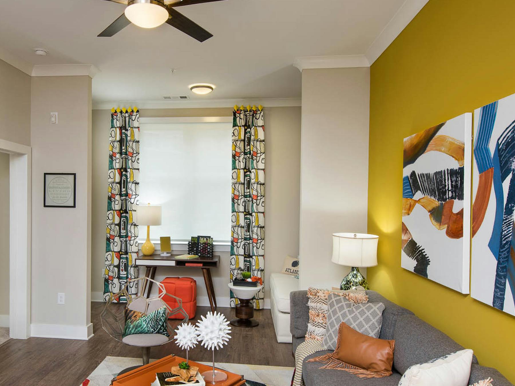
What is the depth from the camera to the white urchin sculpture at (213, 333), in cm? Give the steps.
Edge pixels: (213, 311), (213, 350)
Physical span across the view ≈ 20.7 cm
Span in pixels = 350 - 311 = 39 px
Focal length ≈ 440 px
Depth = focal length * physical span / span in pixels = 440 * 20.7 / 39 = 233.5 cm
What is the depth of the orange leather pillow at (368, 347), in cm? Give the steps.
Edge pixels: (337, 339), (393, 360)
Physical span across the view ≈ 33.5 cm
Span in pixels = sqrt((393 - 337)^2 + (360 - 339)^2) = 60 px
Depth = focal length * physical span / span in pixels = 440 * 33.5 / 60 = 245.7 cm
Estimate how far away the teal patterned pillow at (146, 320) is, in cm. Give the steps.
Edge pixels: (124, 326), (167, 326)
Physical span across the view ≈ 32.5 cm
Span in pixels = 167 - 124 = 43 px
Depth = focal length * physical span / span in pixels = 440 * 32.5 / 43 = 332.6 cm
